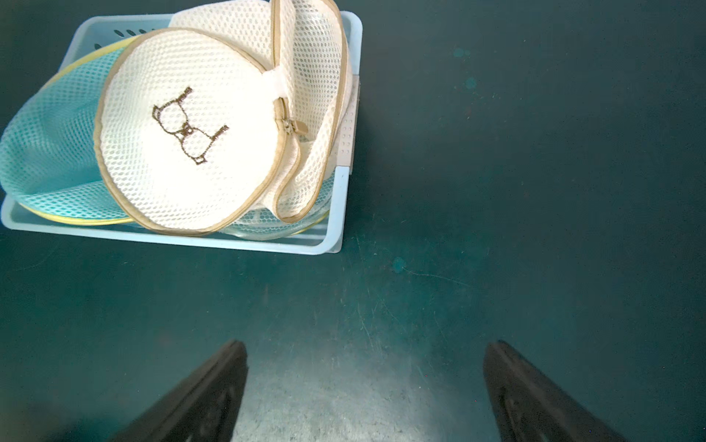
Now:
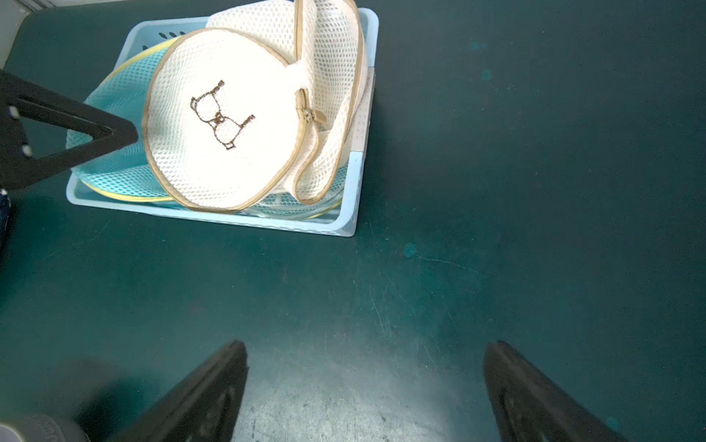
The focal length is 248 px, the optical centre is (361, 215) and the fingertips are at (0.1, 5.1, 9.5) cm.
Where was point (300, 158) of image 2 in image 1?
[281, 172]
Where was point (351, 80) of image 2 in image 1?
[334, 88]
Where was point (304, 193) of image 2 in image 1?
[285, 210]
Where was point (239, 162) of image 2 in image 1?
[211, 177]
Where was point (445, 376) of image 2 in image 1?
[439, 396]
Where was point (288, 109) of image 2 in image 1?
[266, 120]
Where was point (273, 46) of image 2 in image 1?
[247, 49]
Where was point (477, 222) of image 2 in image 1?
[466, 234]
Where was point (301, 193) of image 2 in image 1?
[283, 210]
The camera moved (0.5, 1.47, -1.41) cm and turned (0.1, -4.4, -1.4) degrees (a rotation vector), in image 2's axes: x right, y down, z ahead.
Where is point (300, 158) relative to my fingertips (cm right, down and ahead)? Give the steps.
In image 1: (281, 172)
Lens distortion: small, but non-square pixels can throw off triangulation
Estimated depth ≈ 22.6 cm
Right of the camera ≈ -5.6 cm
Down from the camera ≈ -4.9 cm
From the fingertips = (right, down, depth) - fingertips = (-5.6, -4.9, 22.6) - (0.1, 5.1, 9.5) = (-5.7, -10.0, 13.1) cm
Is that point where the fingertips would close? no
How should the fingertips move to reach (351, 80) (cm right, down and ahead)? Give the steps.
In image 1: (334, 88)
Lens distortion: small, but non-square pixels can throw off triangulation
Estimated depth ≈ 22.4 cm
Right of the camera ≈ -0.9 cm
Down from the camera ≈ -11.3 cm
From the fingertips = (right, down, depth) - fingertips = (-0.9, -11.3, 22.4) - (0.1, 5.1, 9.5) = (-1.0, -16.4, 12.9) cm
Is that point where the fingertips would close? no
